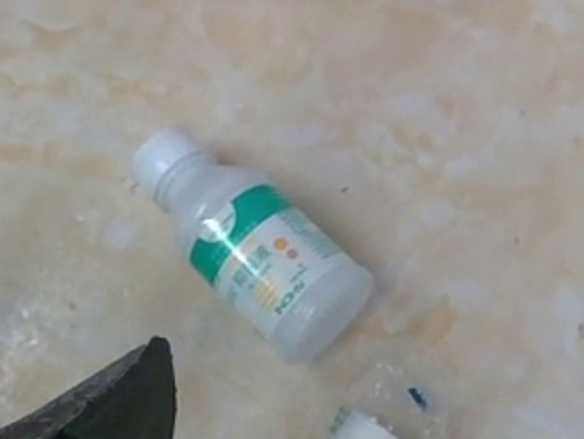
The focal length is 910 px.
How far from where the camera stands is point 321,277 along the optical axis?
32.3 cm

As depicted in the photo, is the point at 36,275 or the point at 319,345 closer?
the point at 319,345

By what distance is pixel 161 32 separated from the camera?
0.414 meters

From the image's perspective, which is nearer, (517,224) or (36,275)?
(517,224)

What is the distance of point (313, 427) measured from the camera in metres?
0.351

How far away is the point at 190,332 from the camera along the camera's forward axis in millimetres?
371

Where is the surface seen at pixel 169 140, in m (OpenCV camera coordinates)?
(-0.045, -0.030, 0.358)

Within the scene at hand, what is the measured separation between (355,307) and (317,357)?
0.030m

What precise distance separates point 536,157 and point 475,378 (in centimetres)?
9.4

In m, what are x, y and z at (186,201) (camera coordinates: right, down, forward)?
(-0.038, -0.006, 0.346)

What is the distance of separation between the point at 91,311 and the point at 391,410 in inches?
5.06

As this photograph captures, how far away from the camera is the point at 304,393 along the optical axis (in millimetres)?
355

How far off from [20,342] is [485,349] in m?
0.188

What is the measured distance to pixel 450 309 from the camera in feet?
1.161

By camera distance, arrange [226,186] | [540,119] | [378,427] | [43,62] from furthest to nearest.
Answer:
1. [43,62]
2. [540,119]
3. [226,186]
4. [378,427]

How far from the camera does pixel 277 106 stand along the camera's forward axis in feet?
1.291

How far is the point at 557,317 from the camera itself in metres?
0.345

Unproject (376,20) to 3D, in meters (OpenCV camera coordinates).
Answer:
(0.038, -0.086, 0.397)

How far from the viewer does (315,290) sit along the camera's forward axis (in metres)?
0.321

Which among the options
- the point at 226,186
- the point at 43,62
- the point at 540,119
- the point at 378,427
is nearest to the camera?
the point at 378,427

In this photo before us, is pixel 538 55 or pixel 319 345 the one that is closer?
pixel 319 345

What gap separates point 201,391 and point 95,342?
0.048 m

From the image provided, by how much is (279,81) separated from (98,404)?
0.970 feet
